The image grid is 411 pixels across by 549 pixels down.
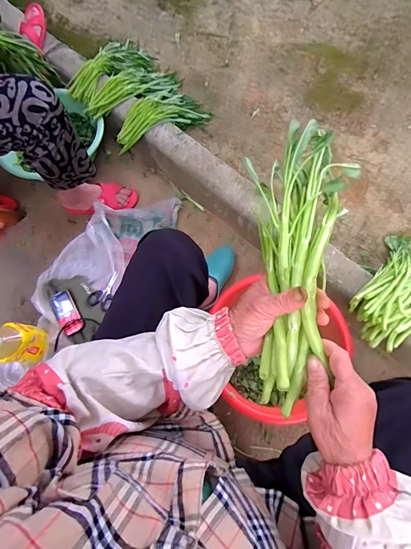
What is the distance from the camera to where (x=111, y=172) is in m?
1.127

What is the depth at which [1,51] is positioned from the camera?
77.5cm

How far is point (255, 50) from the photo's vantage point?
4.003 feet

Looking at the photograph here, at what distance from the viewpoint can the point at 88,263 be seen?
3.240ft

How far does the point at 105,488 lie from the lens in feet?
0.722

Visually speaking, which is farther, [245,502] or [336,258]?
[336,258]

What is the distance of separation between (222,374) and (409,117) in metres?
1.194

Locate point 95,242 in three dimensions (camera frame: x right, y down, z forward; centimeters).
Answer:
(-33.5, -9.8, 99.3)

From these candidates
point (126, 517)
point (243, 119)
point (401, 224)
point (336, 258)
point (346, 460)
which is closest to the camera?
point (126, 517)

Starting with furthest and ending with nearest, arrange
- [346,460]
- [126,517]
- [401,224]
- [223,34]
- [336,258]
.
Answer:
[223,34]
[401,224]
[336,258]
[346,460]
[126,517]

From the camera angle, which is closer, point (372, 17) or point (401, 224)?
point (401, 224)

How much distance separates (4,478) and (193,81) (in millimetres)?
1249

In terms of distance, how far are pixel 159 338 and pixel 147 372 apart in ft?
0.132

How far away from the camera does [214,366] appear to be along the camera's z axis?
35.7 centimetres

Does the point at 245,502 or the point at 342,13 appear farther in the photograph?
the point at 342,13

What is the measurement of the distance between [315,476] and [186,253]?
0.349m

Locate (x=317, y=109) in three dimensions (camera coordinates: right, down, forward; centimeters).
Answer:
(38.4, -56.4, 111.9)

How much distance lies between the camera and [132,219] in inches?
40.30

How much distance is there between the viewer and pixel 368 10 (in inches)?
53.06

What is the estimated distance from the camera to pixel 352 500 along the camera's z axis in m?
0.285

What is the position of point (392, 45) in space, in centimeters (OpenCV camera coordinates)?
(69.8, -85.4, 122.2)

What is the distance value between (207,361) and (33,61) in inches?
36.11

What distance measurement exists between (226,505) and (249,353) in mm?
146
